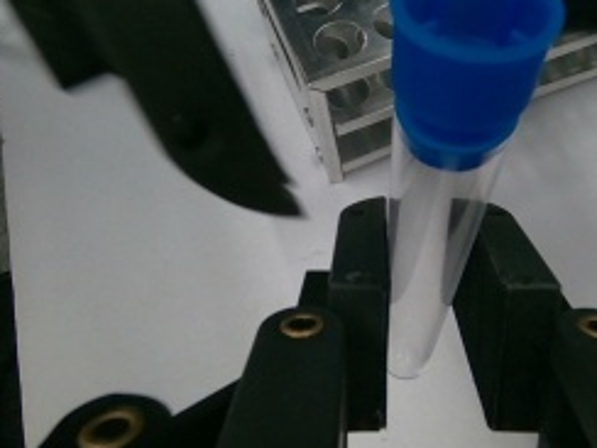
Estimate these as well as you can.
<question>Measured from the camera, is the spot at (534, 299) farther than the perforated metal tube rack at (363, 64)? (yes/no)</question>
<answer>no</answer>
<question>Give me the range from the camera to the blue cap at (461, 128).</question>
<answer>approx. 0.044 m</answer>
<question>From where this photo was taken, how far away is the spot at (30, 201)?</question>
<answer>approx. 0.279 m</answer>
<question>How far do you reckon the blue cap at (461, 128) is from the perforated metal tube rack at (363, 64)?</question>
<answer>approx. 0.153 m</answer>
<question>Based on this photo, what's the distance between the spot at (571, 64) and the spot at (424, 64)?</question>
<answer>approx. 0.241 m</answer>
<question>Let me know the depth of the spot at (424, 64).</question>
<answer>approx. 0.040 m</answer>
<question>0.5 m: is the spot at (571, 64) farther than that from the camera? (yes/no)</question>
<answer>no</answer>
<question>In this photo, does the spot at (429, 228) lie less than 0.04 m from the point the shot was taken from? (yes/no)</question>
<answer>no</answer>
